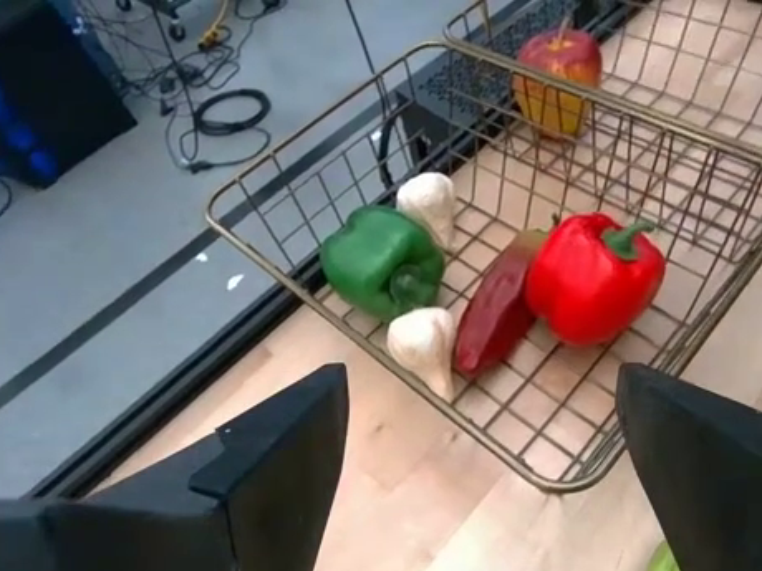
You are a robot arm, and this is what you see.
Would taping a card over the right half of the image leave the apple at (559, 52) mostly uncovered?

no

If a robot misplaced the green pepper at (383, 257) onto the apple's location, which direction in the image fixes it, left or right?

left

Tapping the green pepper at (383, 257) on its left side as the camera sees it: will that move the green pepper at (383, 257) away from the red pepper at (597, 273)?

no

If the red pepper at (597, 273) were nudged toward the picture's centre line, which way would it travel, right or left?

left

